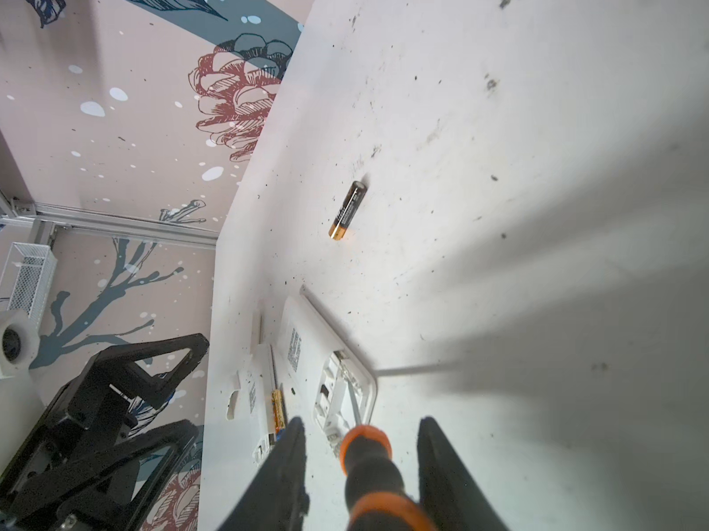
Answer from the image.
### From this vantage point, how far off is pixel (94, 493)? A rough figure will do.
18 centimeters.

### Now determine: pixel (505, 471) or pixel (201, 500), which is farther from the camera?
Pixel (201, 500).

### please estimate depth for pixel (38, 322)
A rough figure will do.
62 centimeters.

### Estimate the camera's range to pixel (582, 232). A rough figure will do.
9 centimeters.

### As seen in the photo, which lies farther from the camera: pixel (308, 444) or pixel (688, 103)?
Pixel (308, 444).

